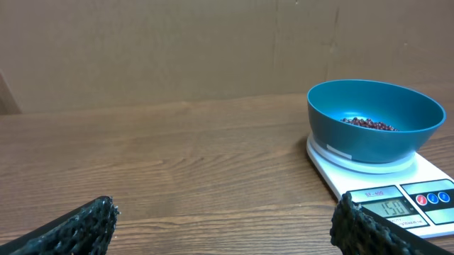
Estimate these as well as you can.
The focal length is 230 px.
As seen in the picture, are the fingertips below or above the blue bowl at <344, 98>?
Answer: below
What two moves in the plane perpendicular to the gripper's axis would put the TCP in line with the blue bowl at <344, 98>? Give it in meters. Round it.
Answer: right: 0.20 m, then down: 0.06 m
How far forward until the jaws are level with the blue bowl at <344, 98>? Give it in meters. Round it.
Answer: around 0.31 m
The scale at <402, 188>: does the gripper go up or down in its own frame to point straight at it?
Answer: down
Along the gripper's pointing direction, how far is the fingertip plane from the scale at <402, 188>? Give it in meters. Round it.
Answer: around 0.15 m
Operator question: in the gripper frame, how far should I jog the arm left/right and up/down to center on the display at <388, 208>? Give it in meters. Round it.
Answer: right: 0.19 m, then down: 0.13 m
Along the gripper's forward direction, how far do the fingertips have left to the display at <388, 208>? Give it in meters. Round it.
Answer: around 0.13 m
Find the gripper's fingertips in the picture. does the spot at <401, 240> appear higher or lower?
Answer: lower
